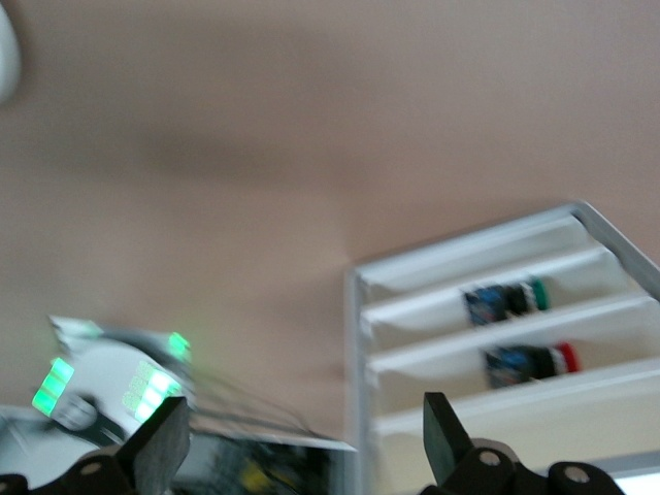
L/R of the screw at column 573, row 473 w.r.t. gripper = right
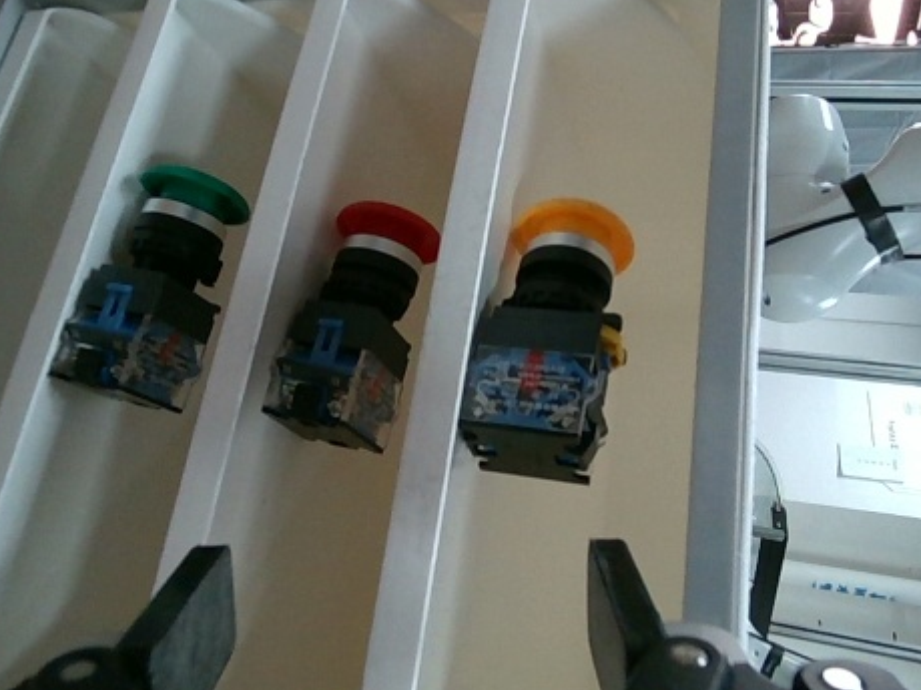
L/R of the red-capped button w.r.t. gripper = left
